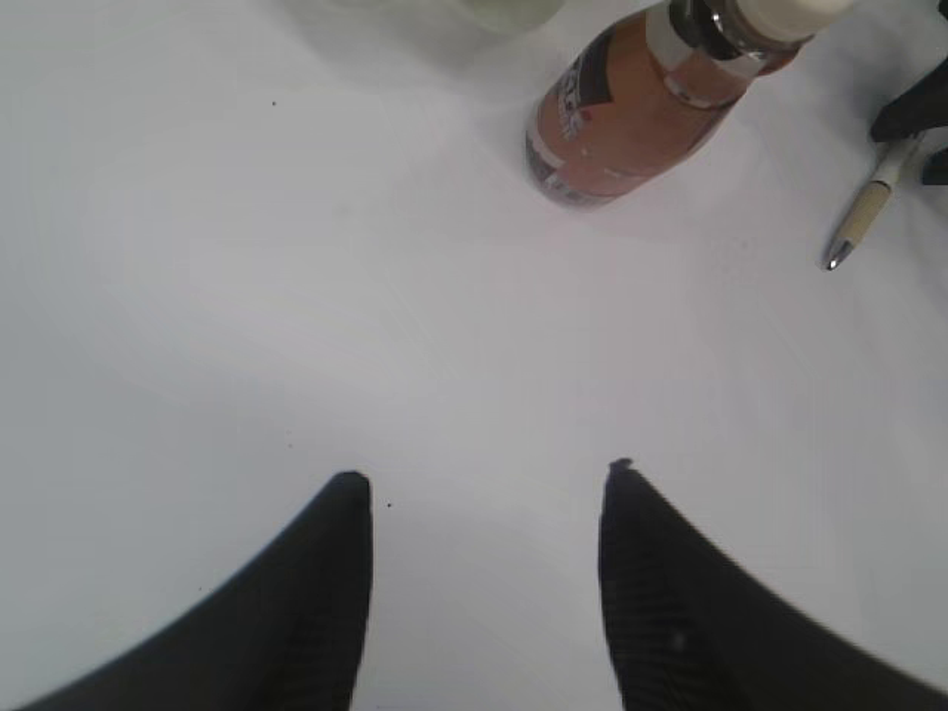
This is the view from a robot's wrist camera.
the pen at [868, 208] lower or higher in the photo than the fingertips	Higher.
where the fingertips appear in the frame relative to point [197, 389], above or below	Below.
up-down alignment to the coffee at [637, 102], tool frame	Up: 0.06 meters.
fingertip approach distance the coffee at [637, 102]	0.15 meters.
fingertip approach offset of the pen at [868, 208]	0.27 meters.
